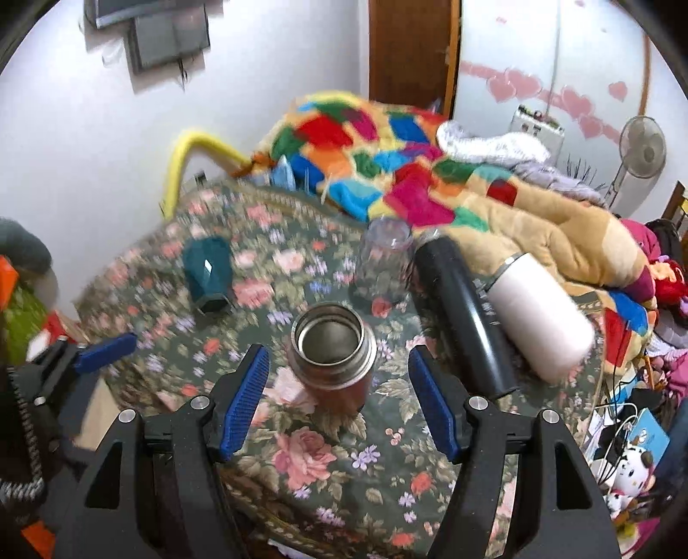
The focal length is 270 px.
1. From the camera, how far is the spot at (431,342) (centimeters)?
It's 28.1 centimeters away.
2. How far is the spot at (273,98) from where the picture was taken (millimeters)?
The camera is 1449 millimeters from the spot at (273,98).
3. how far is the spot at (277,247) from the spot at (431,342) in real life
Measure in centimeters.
About 25.8 centimeters, straight-line.
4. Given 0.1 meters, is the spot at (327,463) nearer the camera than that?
No.
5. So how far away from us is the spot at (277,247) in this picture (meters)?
About 0.397 meters from the camera.
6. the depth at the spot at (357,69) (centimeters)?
It's roughly 208.0 centimeters from the lens.
